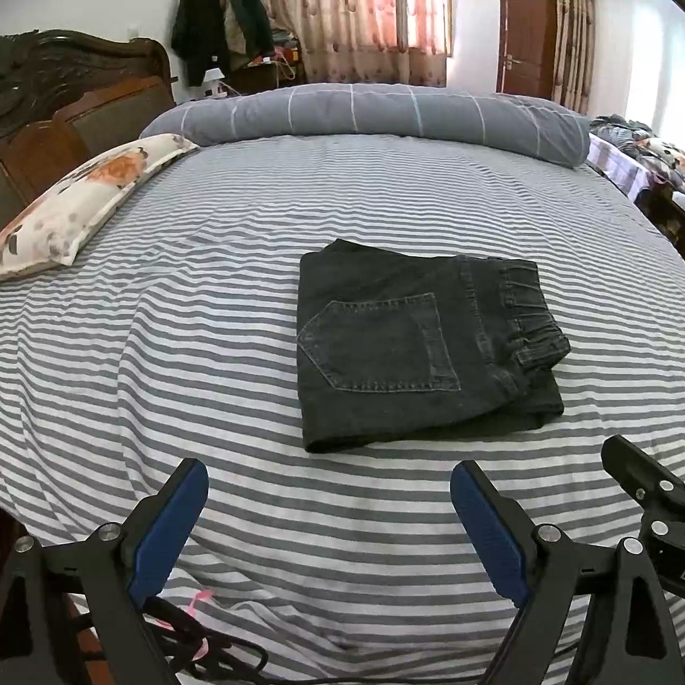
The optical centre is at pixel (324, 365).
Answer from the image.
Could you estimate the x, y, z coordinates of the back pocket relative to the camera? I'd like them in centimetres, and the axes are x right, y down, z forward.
4.3, -2.1, 29.7
